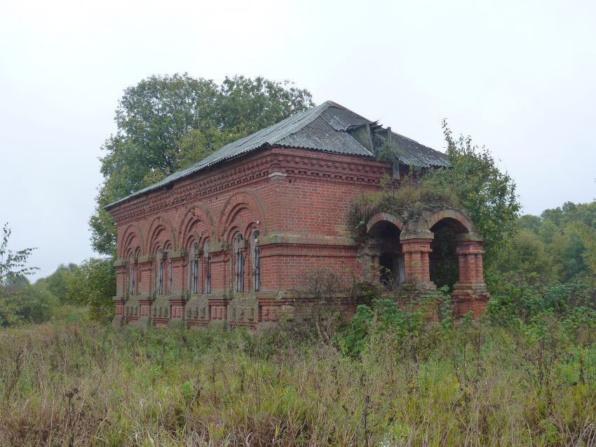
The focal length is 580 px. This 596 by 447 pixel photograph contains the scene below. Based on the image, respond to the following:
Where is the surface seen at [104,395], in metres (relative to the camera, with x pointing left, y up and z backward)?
(2.16, -1.92, -6.51)

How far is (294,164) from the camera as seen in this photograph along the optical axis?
1400cm

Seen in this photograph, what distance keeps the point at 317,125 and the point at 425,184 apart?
3.36 meters

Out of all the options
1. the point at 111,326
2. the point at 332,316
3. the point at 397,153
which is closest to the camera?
the point at 332,316

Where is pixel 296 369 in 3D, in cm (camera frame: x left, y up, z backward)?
(2, -183, -729)

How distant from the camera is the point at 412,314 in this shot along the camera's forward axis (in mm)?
11133

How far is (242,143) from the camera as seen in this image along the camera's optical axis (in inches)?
773

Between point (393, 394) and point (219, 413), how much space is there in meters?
1.84

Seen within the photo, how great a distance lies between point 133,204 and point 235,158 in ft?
27.0

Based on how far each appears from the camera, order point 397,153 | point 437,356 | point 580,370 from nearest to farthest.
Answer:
point 580,370
point 437,356
point 397,153

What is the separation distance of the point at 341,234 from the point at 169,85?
2219 cm

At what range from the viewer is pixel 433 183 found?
1465 cm

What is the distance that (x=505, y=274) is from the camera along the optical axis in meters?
17.8

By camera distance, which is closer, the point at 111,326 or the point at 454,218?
the point at 454,218

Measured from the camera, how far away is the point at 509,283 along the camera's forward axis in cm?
1505

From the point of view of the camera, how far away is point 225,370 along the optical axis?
7.57 meters

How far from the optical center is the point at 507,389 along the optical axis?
630 centimetres

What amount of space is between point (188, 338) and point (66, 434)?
30.3 ft

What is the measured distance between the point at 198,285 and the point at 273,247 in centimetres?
478

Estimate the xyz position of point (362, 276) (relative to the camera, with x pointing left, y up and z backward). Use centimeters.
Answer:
(-159, -131, -1449)

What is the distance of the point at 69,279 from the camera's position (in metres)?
32.3

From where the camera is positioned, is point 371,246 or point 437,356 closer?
point 437,356

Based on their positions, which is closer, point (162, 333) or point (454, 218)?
point (454, 218)
